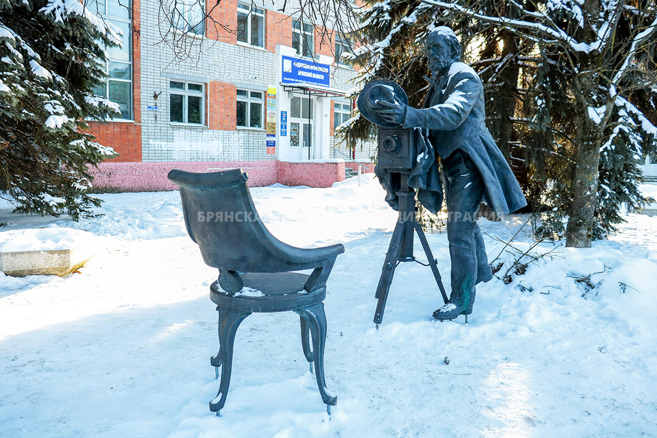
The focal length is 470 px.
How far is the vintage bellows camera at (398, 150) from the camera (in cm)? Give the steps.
Edge pixels: (395, 128), (395, 172)
Actual size ≈ 29.9 cm
Size in the image = 172 - 128 = 44 px
Distance from the camera = focal length × actual size / size in the image = 470 × 29.9 / 44 = 319.4 cm
